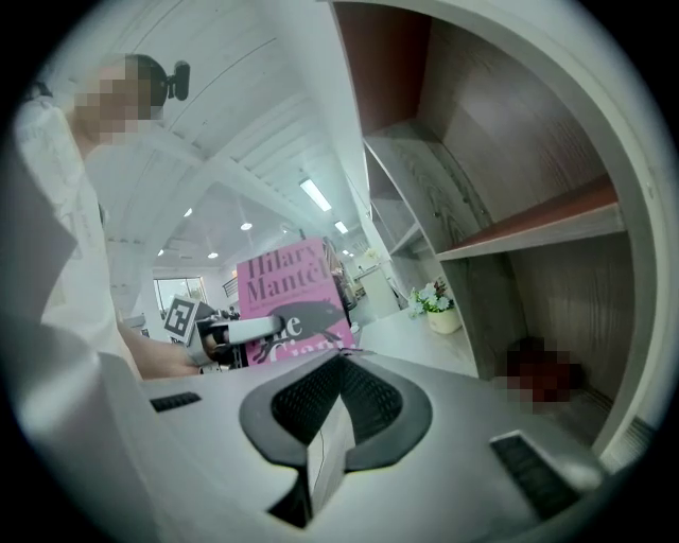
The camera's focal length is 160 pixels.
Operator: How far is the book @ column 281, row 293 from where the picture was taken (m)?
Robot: Looks like 0.237 meters.
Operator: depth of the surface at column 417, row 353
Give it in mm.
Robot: Around 446 millimeters.
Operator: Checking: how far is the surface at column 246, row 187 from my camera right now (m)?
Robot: About 1.849 meters from the camera.
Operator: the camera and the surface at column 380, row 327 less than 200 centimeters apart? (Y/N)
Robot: Y.
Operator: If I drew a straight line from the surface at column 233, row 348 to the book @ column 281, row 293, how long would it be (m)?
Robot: About 0.119 meters.
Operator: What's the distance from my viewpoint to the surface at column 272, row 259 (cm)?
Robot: 26.1 centimeters.
